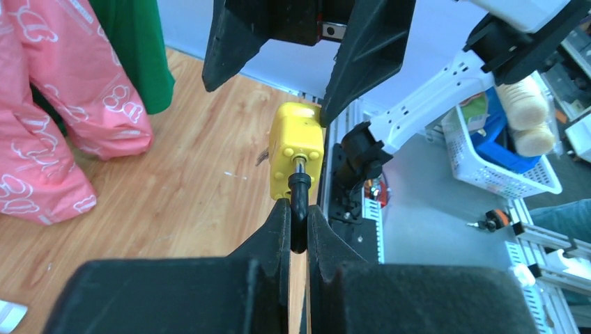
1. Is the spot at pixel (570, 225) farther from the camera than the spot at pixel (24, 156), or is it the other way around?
the spot at pixel (570, 225)
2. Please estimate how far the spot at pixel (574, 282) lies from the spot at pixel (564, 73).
about 162.9 inches
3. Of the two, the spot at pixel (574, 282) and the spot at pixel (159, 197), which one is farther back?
the spot at pixel (574, 282)
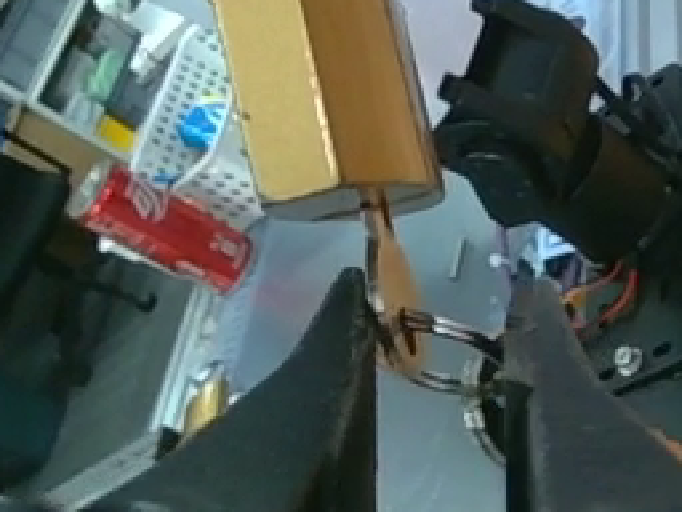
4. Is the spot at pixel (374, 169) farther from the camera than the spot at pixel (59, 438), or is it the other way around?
the spot at pixel (59, 438)
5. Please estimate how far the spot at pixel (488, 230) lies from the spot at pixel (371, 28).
about 24.1 inches
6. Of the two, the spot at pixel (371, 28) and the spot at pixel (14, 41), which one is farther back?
the spot at pixel (14, 41)
